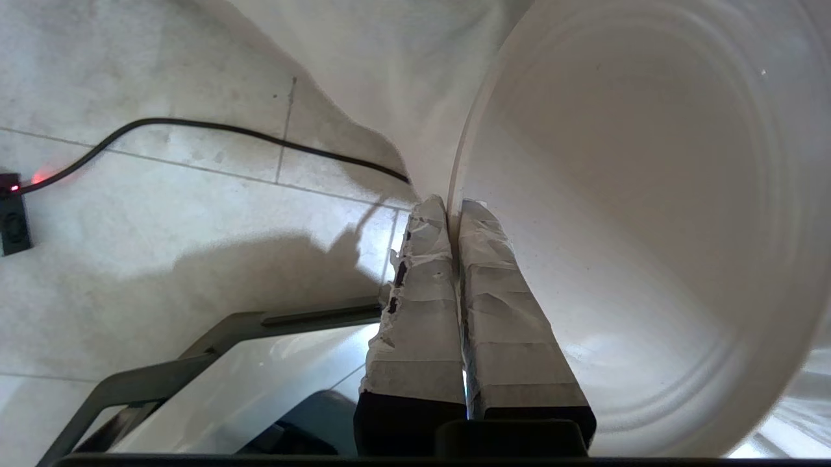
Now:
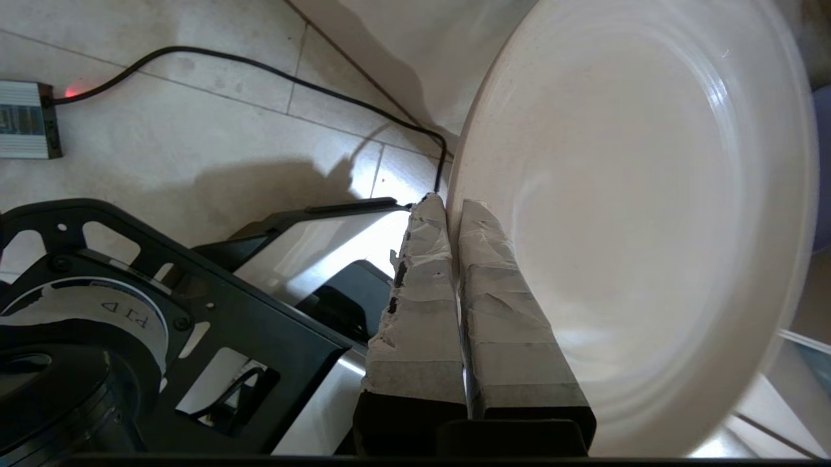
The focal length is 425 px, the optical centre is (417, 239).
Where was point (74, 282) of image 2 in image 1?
out of view
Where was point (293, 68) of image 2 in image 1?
[280, 130]
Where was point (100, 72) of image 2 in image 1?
[67, 155]
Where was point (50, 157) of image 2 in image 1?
[11, 251]
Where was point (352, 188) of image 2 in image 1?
[360, 264]
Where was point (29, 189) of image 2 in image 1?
[0, 283]
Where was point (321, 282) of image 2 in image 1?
[274, 419]
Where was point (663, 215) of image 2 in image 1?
out of view
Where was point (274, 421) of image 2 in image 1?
out of view
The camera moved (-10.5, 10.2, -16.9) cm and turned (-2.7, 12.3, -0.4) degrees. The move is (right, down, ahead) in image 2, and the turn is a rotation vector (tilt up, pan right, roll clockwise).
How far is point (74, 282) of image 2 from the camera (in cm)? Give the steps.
In image 1: out of view, so can't triangulate
Depth ≈ 23.8 cm
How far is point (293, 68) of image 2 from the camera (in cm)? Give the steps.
In image 1: (280, 130)
Lens distortion: small
Corrected for the turn = (280, 130) rotated by (2.7, -12.3, 0.4) degrees = (168, 95)
Parallax in x = 168 − 293 = -125 px
Pixels from centre = 168 − 417 = -249 px
Depth = (focal length × move right − pixels from centre × move ahead) / parallax = (425 × (-10.5) − (-249) × (-16.9)) / (-125) = (-4462.5 − 4208.1) / (-125) = -8670.6 / (-125) = 69.4 cm
